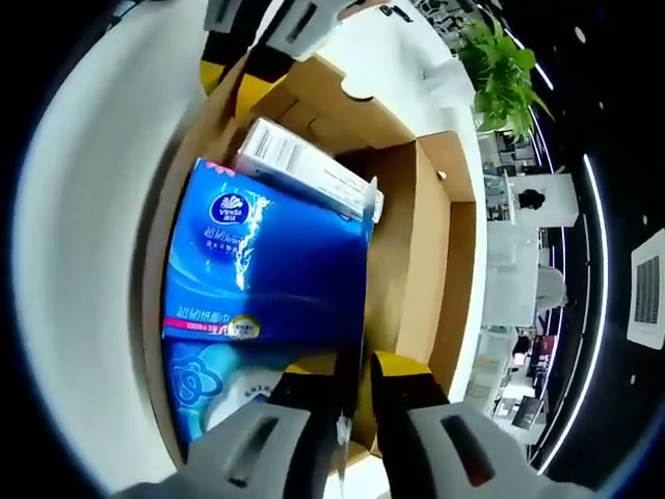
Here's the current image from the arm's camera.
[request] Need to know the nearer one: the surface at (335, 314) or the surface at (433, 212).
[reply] the surface at (335, 314)
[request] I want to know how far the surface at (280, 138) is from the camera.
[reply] approx. 4.7 in
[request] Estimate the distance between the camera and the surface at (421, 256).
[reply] approx. 7.3 in
